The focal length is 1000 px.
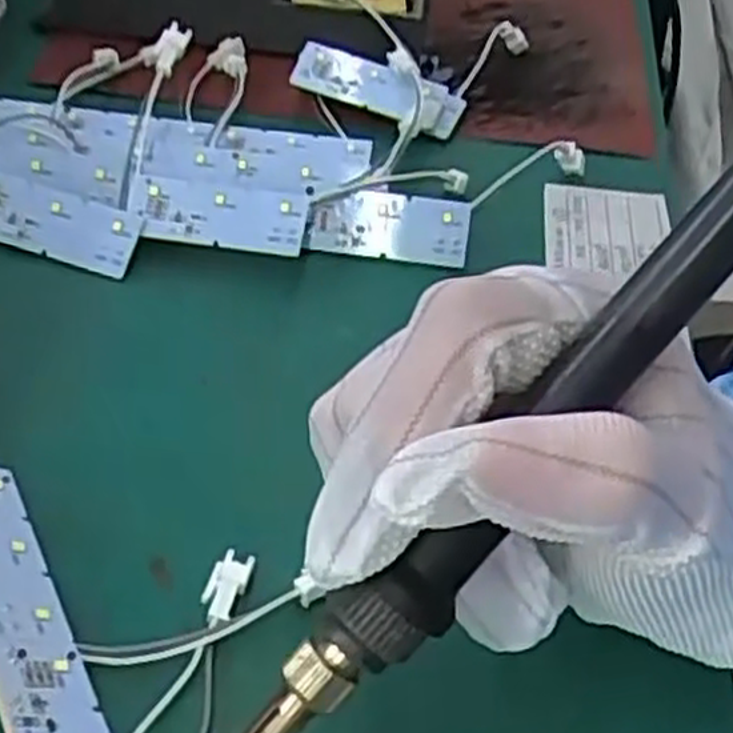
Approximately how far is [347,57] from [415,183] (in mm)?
90

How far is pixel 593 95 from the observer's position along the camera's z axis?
0.473m

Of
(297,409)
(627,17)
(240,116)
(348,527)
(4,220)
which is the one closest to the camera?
(348,527)

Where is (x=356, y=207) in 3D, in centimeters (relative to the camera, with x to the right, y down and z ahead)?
(-0.4, -6.0, 37.5)

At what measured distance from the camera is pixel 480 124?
446 millimetres

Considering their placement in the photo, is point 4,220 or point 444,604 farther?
point 4,220

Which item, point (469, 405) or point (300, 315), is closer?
point (469, 405)

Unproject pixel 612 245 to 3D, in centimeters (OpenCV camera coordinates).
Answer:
(9.6, -4.7, 38.9)

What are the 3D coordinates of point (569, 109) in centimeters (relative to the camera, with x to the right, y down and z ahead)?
(9.4, -11.8, 45.9)

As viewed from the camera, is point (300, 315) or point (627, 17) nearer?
point (300, 315)

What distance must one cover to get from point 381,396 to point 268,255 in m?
0.188

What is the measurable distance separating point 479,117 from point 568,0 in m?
0.162

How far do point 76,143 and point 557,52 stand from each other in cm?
24.6

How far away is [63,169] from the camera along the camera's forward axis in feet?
1.242

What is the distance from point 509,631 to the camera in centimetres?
20.7

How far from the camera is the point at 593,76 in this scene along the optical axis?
0.485 meters

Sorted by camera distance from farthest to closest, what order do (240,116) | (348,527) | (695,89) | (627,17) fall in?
(695,89), (627,17), (240,116), (348,527)

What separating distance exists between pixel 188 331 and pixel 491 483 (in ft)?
0.659

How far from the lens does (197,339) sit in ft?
1.123

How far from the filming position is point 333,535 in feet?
0.571

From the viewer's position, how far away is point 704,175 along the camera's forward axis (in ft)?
3.281

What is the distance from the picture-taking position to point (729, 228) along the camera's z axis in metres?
0.183

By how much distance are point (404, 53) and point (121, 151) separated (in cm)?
12.9
